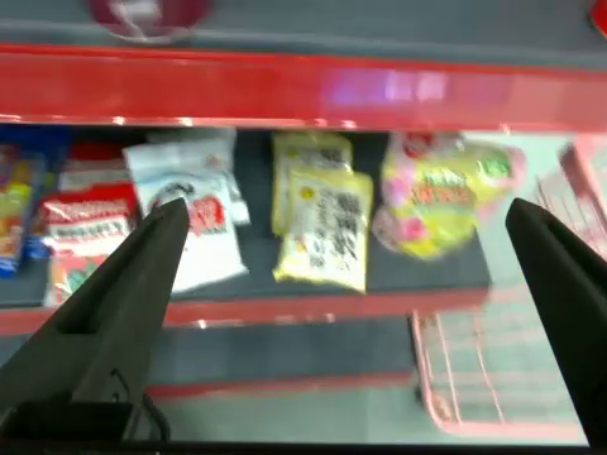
Query: Depth estimate for the spot at pixel (x=328, y=398), please. Report lengths in inches.
Result: 38.9
Query: Which of these two is further from the camera: the spot at pixel (x=424, y=224), the spot at pixel (x=378, y=435)?
Result: spot at pixel (x=378, y=435)
Query: So how far away from us is the spot at pixel (x=276, y=158) in this picture? Report lengths in inches.
Result: 27.1
Query: Let me check the distance from the spot at pixel (x=276, y=158) to the spot at pixel (x=238, y=349). Report lengths in inches.
Result: 18.5
Query: Tell me how far into the scene the spot at pixel (x=238, y=349) sits, measured from the camera. Report lengths in inches.
Result: 36.8
Query: Estimate depth: the spot at pixel (x=361, y=339). Report lengths in inches.
Result: 38.0
